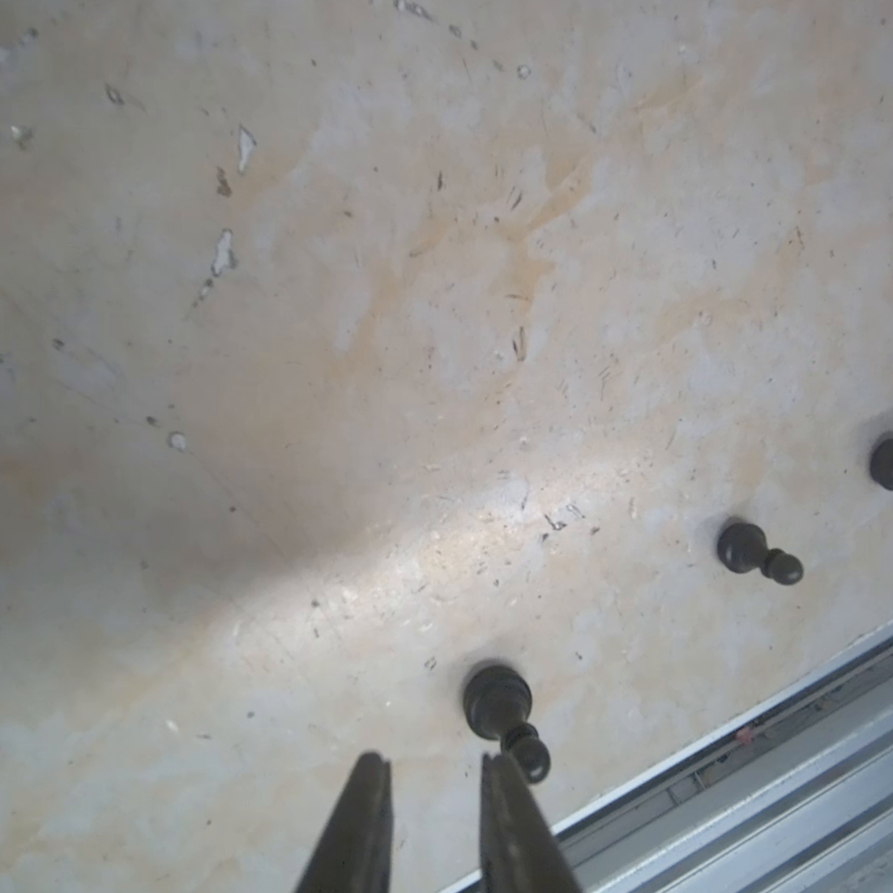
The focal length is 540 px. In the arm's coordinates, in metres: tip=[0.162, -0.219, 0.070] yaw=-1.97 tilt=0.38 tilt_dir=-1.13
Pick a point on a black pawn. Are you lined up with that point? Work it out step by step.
Black pawn: pixel (744, 549)
Going straight down, the gripper lands at: (360, 612)
Offset right in the picture ≈ 0.119 m
Offset up in the picture ≈ 0.009 m
Picture right, in the arm's axes = (cos(yaw), sin(yaw)) = (cos(-1.97), sin(-1.97)) = (-0.389, -0.921)
Picture up, in the arm's axes = (-sin(yaw), cos(yaw)) = (0.921, -0.389)
Move = offset right * picture right + offset up * picture up = 0.119 * (-0.389, -0.921) + 0.009 * (0.921, -0.389) = (-0.038, -0.113) m
New position = tip + move = (0.162, -0.219) + (-0.038, -0.113) = (0.124, -0.332) m
Distance to move = sqrt((-0.038)^2 + (-0.113)^2) = 0.119 m
Lined up (within 0.02 m)? 0.119 >= 0.02, so no
